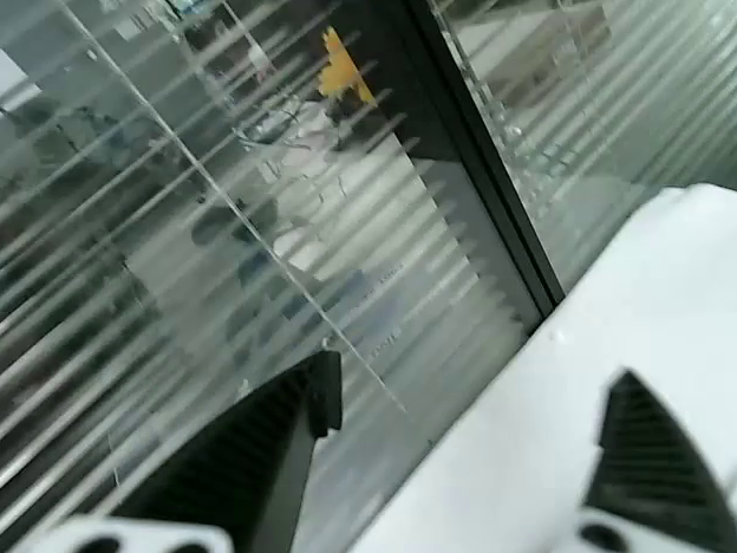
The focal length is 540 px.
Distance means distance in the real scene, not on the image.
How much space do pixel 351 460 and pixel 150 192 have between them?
0.274 meters

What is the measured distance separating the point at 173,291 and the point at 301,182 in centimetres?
12.0

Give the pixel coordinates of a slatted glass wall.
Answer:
(226, 174)

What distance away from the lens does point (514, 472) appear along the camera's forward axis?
1.414 feet

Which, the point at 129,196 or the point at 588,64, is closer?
the point at 129,196

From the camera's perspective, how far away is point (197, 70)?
338 millimetres

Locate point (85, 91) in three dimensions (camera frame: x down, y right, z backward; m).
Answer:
(-0.108, -0.165, -0.310)

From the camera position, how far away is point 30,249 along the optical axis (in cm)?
31.5

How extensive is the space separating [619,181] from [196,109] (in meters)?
0.468

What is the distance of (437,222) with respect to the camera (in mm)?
470

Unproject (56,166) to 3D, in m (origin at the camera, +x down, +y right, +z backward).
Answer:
(-0.065, -0.184, -0.312)

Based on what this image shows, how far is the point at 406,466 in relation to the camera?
494 mm

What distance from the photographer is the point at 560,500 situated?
399 mm

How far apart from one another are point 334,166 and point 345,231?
0.052m

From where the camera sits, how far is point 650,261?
1.753 feet

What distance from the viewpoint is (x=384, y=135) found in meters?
0.420

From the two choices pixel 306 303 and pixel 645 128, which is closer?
pixel 306 303

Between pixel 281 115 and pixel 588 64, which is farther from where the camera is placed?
pixel 588 64
